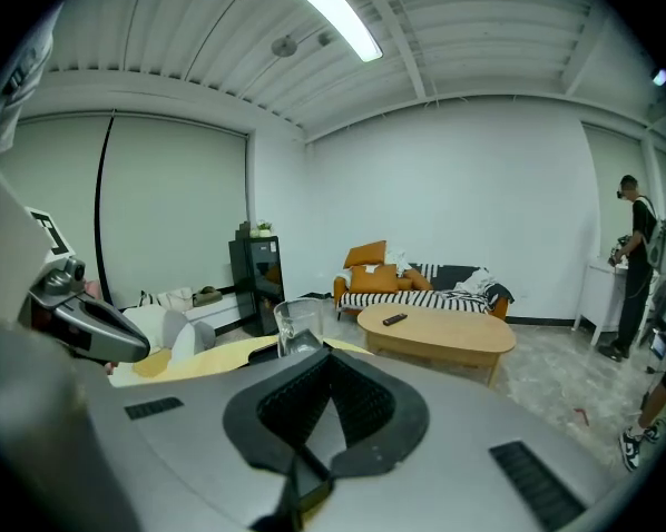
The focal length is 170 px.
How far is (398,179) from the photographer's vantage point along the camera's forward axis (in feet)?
6.414

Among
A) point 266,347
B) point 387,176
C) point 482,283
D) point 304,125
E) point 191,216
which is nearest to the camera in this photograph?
point 266,347

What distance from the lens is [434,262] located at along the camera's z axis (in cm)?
187.3

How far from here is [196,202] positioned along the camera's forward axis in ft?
5.092

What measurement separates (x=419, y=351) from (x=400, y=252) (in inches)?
56.28

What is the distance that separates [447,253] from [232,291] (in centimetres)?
269.1

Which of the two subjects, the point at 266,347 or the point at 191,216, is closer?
the point at 266,347

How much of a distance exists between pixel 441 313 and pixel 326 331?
46.44 inches

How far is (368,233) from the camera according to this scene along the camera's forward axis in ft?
7.540

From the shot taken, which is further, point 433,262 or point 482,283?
point 433,262

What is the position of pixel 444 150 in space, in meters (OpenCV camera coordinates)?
(1.335, -1.369, 1.571)

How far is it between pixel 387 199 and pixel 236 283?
207.9 cm

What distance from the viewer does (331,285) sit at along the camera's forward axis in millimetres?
2769

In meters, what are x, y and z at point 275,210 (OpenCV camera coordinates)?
(-0.800, -0.773, 2.230)

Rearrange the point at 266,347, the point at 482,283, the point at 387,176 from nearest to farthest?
the point at 266,347 < the point at 482,283 < the point at 387,176

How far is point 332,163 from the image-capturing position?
7.908 ft

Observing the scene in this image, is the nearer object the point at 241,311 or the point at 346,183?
the point at 241,311

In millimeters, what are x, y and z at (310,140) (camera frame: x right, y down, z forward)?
(-375, -2103, 2442)

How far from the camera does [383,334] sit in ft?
3.005

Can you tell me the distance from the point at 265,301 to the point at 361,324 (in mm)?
1049

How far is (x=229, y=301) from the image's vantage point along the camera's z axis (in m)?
1.785

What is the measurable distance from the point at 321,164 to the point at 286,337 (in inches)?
114.37

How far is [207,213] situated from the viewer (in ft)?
5.481
